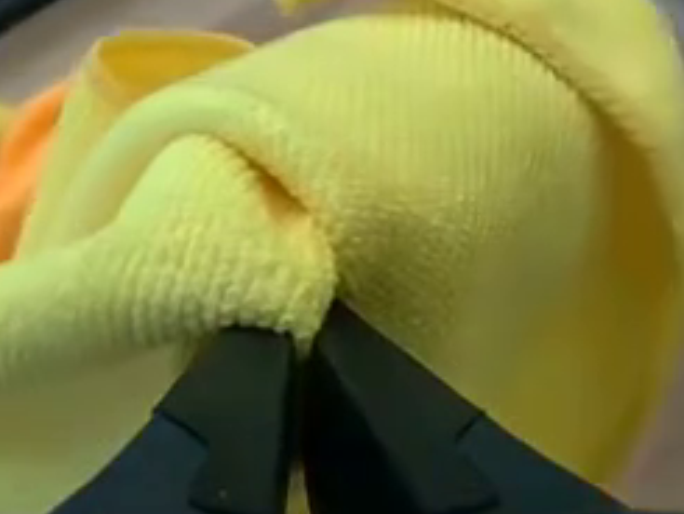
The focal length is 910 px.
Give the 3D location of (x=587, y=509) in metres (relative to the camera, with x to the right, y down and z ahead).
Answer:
(0.016, 0.017, 0.065)

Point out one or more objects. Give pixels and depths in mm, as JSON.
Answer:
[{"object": "yellow towel", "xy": [434, 155], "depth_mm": 118}]

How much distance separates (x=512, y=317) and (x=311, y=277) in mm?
48

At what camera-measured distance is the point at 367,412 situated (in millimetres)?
77

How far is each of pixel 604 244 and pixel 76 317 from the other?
8.7 centimetres

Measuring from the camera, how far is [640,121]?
0.140 meters

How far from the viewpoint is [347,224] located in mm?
108

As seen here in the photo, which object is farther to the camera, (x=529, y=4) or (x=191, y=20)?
(x=191, y=20)

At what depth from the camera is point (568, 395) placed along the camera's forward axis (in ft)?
0.533

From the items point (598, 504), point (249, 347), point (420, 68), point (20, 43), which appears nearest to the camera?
point (598, 504)

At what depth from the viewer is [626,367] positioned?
167 mm

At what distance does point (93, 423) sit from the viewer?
121mm

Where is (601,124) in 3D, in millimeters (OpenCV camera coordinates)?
(38, -20, 139)

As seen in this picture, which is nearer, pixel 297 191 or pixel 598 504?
pixel 598 504

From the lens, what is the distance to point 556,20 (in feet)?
0.437

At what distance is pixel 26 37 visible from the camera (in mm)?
468

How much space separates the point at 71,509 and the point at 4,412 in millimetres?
68

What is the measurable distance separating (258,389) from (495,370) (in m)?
0.070
